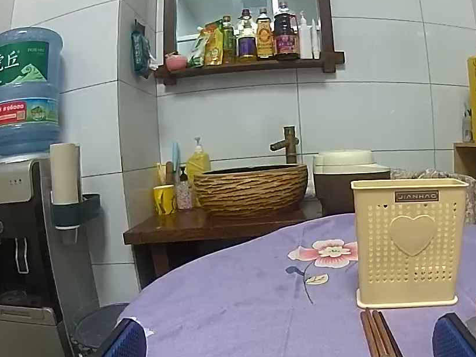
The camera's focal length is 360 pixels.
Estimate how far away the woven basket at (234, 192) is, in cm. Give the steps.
Actual size ≈ 13.9 cm
Opposite edges: (249, 168), (253, 214)
Size in the image = √((253 − 249)² + (214 − 168)²) = 46 px
Depth = focal length × actual size ÷ size in the image = 360 × 13.9 ÷ 46 = 108.8 cm
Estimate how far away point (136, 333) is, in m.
0.100
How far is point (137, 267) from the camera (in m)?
1.093
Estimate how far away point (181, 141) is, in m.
1.417
